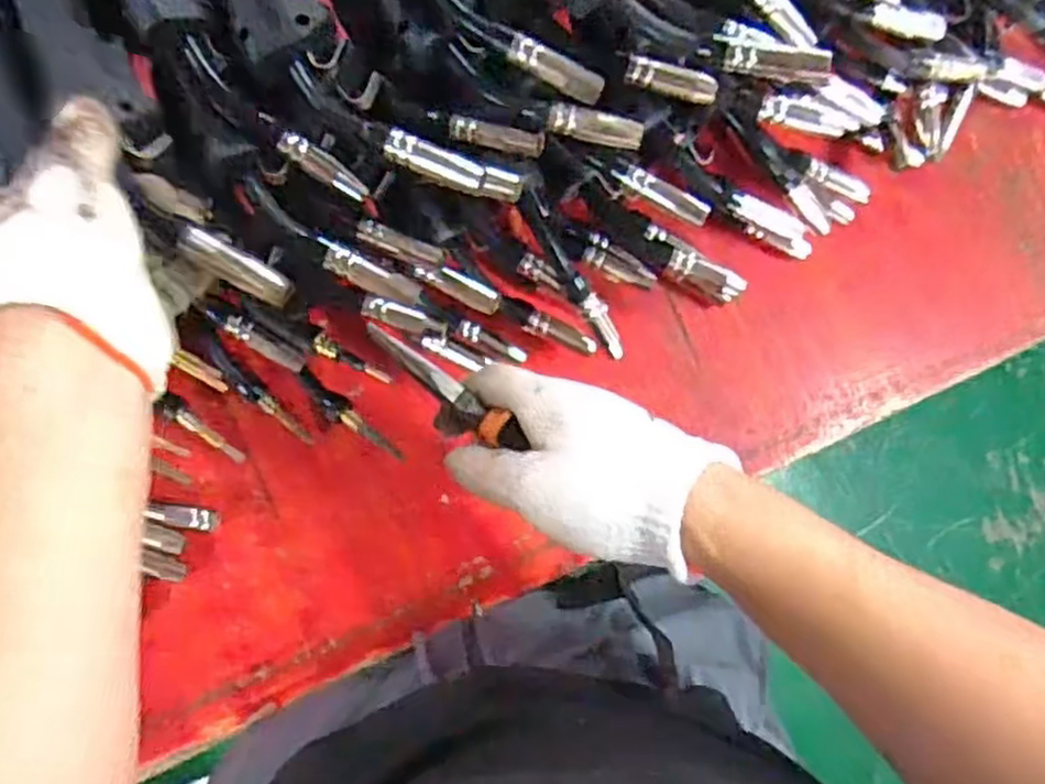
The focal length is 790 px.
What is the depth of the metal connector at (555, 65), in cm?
42.3
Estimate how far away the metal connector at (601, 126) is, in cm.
44.2
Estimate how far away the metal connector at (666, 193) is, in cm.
46.5
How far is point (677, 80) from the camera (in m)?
0.444
